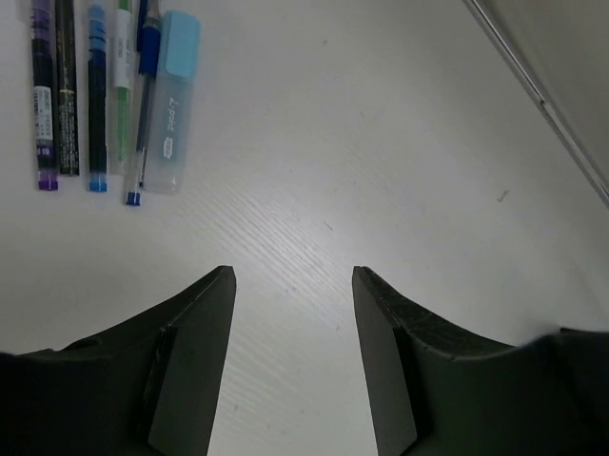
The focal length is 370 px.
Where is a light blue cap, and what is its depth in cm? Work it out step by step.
Pixel: (179, 46)
Endpoints: (162, 44), (199, 47)
Apparent size = √((199 - 162)² + (47 - 44)²) = 37 px
True size ≈ 2.3 cm
Distance from the camera = focal length × true size / apparent size = 370 × 2.3 / 37 = 23.0 cm
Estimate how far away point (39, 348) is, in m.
0.21
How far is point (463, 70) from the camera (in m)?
0.36
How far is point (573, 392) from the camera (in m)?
0.03
